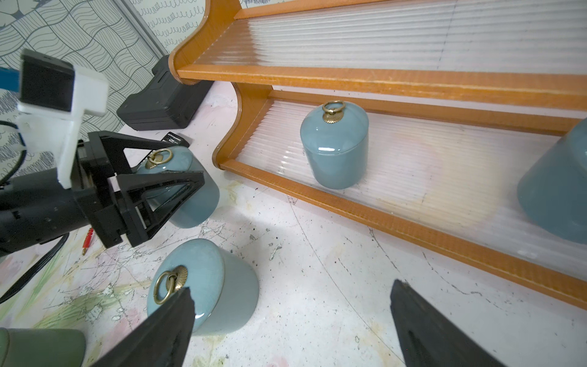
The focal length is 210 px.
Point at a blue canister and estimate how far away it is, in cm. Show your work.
Position in the image: (335, 126)
Edge pixels: (303, 144), (367, 144)
Size in the image = 367 - 303 = 64 px
Actual size: about 6.9 cm
Depth = focal length * actual size / size in the image = 210 * 6.9 / 64 = 22.6 cm
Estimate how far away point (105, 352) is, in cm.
27.1
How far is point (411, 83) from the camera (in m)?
0.134
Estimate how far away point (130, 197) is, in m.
0.179
